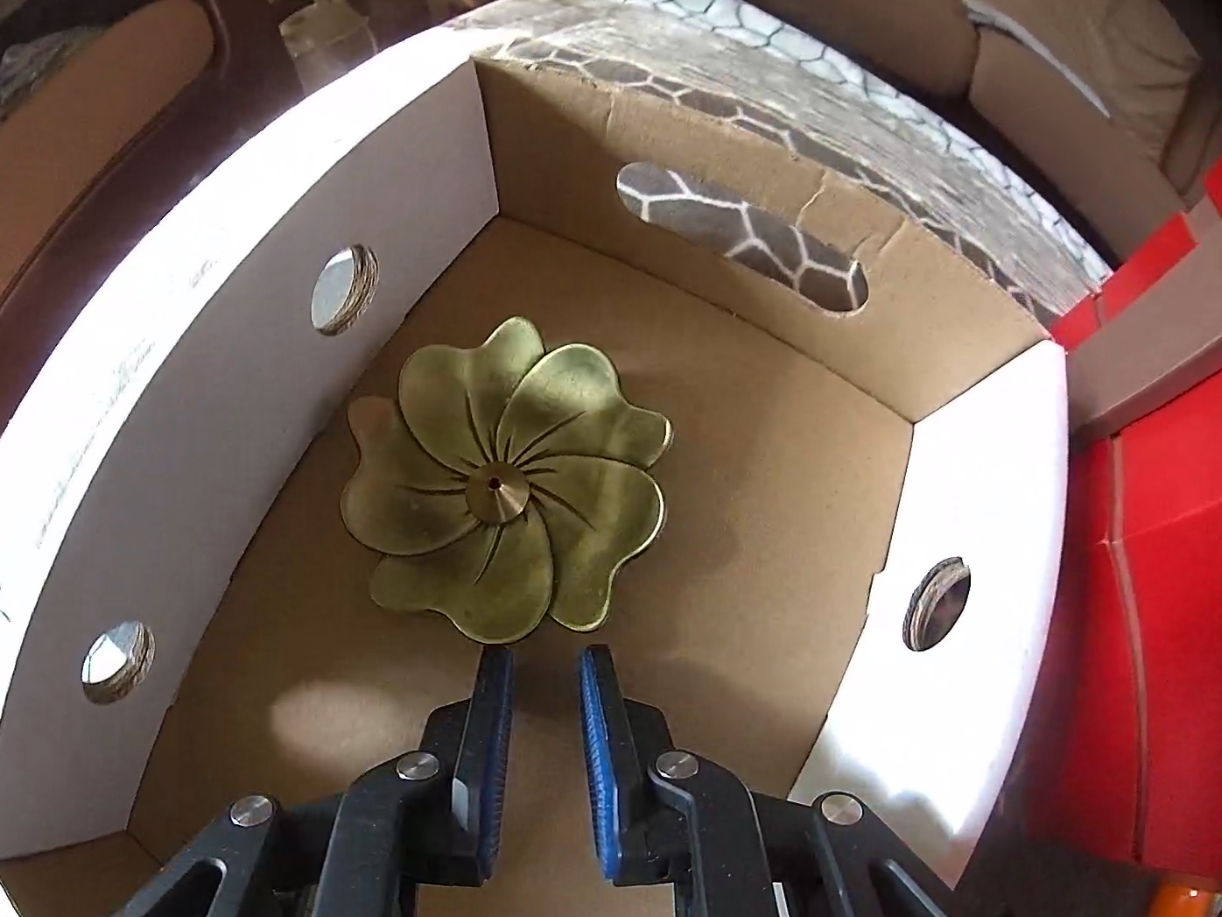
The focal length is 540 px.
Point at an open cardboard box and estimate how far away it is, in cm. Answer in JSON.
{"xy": [264, 330], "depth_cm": 10.4}
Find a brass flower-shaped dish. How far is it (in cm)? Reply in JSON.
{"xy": [505, 488], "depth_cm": 13.6}
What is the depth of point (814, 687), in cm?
12.7
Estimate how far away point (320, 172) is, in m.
0.092
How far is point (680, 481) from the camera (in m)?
0.141
